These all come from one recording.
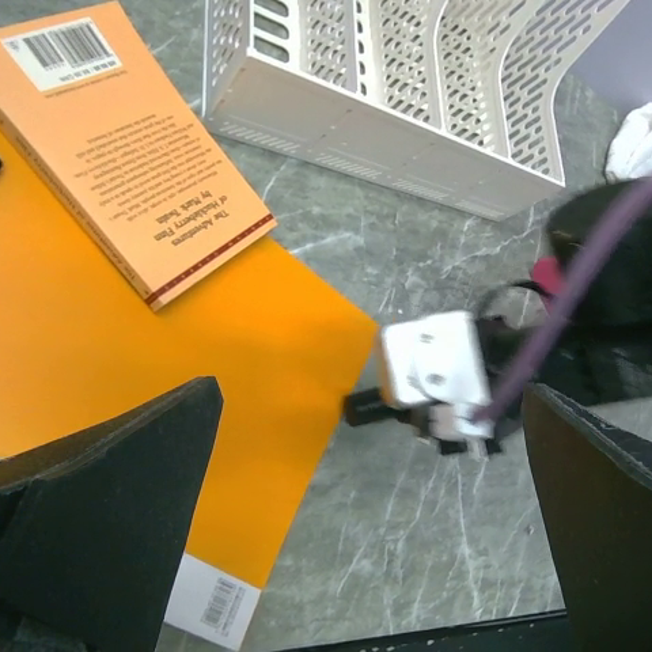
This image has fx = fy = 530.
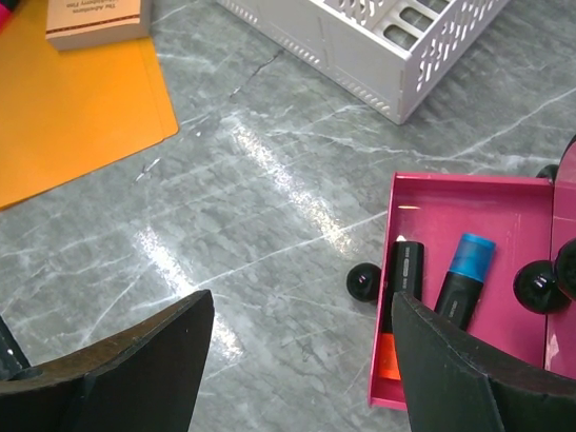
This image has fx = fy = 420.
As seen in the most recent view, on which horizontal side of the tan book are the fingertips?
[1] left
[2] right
2

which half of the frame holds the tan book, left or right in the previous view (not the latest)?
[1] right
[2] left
2

